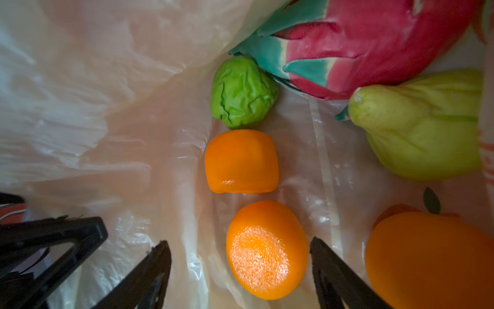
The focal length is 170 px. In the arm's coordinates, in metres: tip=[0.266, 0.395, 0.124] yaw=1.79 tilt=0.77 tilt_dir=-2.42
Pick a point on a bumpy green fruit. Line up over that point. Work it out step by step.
Bumpy green fruit: at (417, 118)
Going straight down, the gripper lands at: (266, 227)
Offset right in the picture ≈ 0.098 m
Offset up in the picture ≈ 0.066 m
Picture right, in the arm's axes = (cos(yaw), sin(yaw)) = (cos(1.79), sin(1.79)) = (-0.217, 0.976)
Picture up, in the arm's axes = (-sin(yaw), cos(yaw)) = (-0.976, -0.217)
Move = offset right · picture right + offset up · picture up = 0.098 · (-0.217, 0.976) + 0.066 · (-0.976, -0.217) = (-0.086, 0.081) m
Target = tip + move = (0.266, 0.395) + (-0.086, 0.081) = (0.180, 0.476) m
Length of the move = √((-0.086)² + 0.081²) = 0.118 m
Lined up before moving (within 0.02 m)? 0.118 ≥ 0.02, so no
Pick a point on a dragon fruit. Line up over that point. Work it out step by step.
Dragon fruit: at (328, 46)
Going straight down, the gripper lands at: (266, 227)
Offset right in the picture ≈ 0.056 m
Offset up in the picture ≈ 0.117 m
Picture right, in the arm's axes = (cos(yaw), sin(yaw)) = (cos(1.79), sin(1.79)) = (-0.217, 0.976)
Picture up, in the arm's axes = (-sin(yaw), cos(yaw)) = (-0.976, -0.217)
Move = offset right · picture right + offset up · picture up = 0.056 · (-0.217, 0.976) + 0.117 · (-0.976, -0.217) = (-0.126, 0.029) m
Target = tip + move = (0.266, 0.395) + (-0.126, 0.029) = (0.140, 0.424) m
Length of the move = √((-0.126)² + 0.029²) = 0.129 m
Lined up before moving (within 0.02 m)? 0.129 ≥ 0.02, so no
